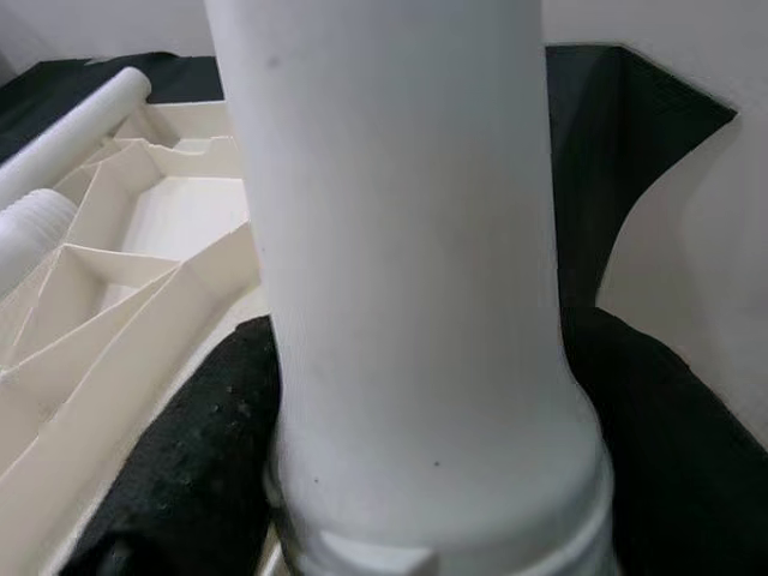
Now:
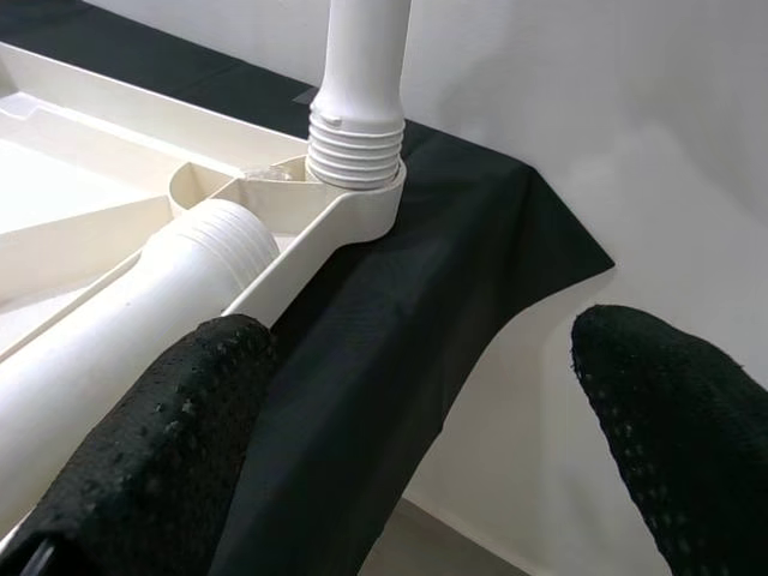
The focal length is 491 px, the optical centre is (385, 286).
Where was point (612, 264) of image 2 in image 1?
[734, 113]
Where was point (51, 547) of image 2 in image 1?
on the gripper
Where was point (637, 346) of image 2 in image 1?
on the gripper
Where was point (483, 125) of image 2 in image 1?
[558, 20]
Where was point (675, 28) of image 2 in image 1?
out of view
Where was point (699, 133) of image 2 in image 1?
out of view
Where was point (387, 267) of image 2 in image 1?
hidden
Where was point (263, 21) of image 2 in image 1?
out of view
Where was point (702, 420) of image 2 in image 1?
on the gripper
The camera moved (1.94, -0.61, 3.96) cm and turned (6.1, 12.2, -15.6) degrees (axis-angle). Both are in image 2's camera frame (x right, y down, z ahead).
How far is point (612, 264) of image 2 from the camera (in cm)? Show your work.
Same point in image 1: (734, 113)
Lens distortion: small
With the camera's turn undone = (734, 113) rotated by (-6.1, -12.2, 15.6) degrees = (613, 259)
Disparity in y = 259 − 264 = -5 px, too small to triangulate
Depth by eye ≈ 39.4 cm
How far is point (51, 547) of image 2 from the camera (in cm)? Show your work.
Same point in image 1: it moves with the camera, so can't triangulate
Depth by eye ≈ 5.2 cm
